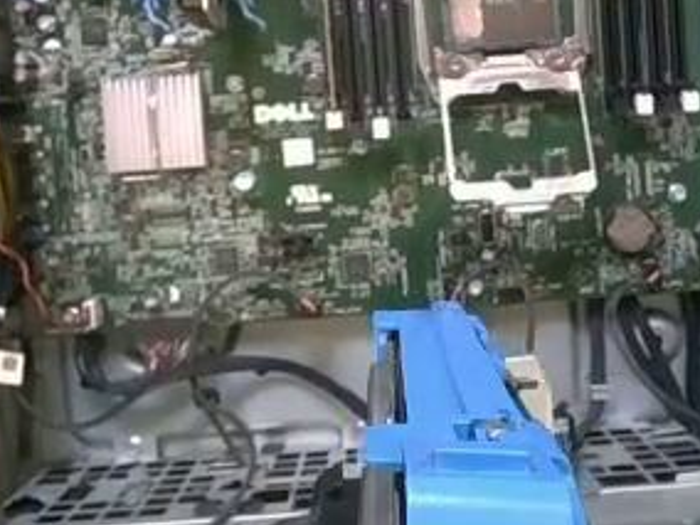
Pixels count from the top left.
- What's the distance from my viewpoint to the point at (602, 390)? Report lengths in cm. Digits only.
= 46.9
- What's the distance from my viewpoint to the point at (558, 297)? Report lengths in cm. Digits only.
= 45.0
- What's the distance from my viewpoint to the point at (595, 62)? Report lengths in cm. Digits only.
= 43.8
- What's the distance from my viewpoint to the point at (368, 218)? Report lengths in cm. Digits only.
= 44.5
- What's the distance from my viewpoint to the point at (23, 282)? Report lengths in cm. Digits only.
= 40.0
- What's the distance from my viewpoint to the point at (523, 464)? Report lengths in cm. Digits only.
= 11.3
